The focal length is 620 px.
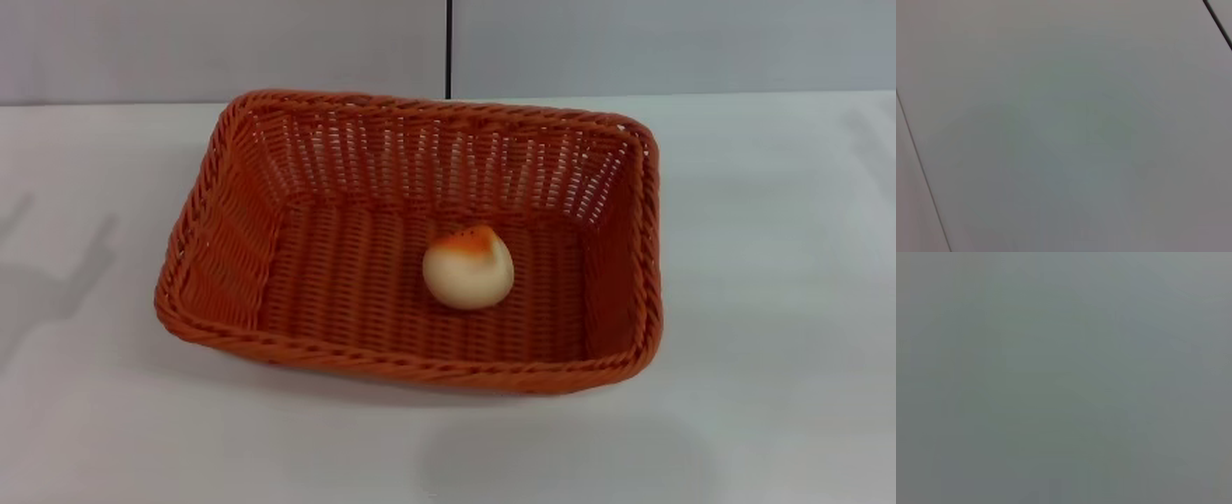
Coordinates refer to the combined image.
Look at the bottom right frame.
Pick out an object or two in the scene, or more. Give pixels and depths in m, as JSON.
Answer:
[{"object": "plain grey panel", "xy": [1038, 407], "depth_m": 0.395}]

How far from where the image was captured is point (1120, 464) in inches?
16.17

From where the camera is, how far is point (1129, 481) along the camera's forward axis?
41.1cm

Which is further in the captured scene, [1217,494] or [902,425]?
[1217,494]

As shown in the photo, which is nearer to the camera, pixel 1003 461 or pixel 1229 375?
pixel 1003 461

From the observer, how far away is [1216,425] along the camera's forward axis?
1.485 feet

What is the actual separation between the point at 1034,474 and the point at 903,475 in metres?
0.08

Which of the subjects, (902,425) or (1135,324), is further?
(1135,324)

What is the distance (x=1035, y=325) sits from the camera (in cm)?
40.9

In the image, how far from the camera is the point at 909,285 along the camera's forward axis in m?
0.38

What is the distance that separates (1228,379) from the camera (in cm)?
46.8

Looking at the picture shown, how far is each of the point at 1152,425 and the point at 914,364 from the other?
0.547 ft

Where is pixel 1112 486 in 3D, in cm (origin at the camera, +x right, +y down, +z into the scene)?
(3.1, 7.0, 40.4)

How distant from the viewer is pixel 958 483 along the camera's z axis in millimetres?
359

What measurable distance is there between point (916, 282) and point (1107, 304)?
13.5 cm

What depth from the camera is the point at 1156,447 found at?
16.78 inches

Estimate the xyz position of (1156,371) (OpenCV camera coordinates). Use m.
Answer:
(0.063, -0.004, 0.442)

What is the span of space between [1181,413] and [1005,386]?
0.13m
